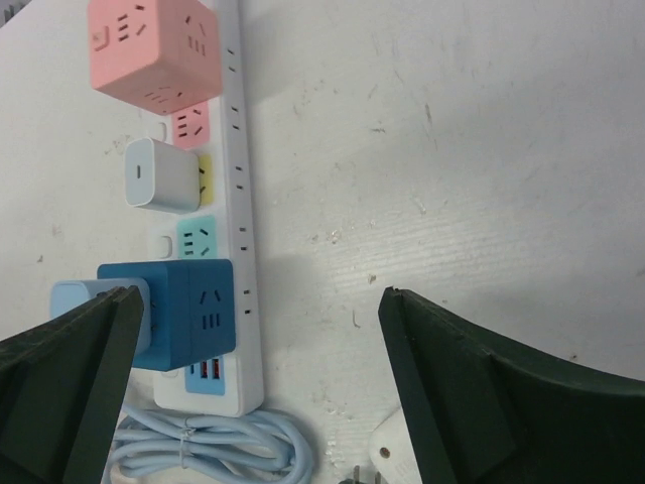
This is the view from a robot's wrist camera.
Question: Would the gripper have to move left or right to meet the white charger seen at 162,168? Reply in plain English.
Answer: From what I can see, left.

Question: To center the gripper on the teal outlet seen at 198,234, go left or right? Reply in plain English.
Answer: Left!

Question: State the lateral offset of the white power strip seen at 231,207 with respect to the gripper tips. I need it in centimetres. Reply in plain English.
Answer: 2.1 centimeters left or so.

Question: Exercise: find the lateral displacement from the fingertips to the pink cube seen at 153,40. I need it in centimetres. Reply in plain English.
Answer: It comes to 6.0 centimeters left.

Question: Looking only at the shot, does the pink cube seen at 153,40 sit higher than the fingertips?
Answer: Yes.

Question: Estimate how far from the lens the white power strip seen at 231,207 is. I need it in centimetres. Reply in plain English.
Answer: Close to 29.0 centimeters.

